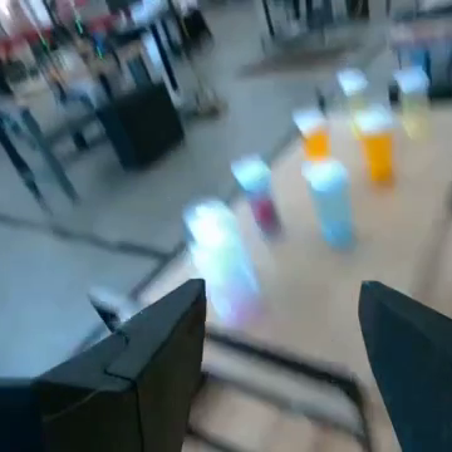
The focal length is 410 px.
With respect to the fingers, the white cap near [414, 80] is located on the right.
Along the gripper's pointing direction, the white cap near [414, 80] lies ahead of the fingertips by 34.0 cm.
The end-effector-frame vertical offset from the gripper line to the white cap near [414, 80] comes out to 5.7 cm up.
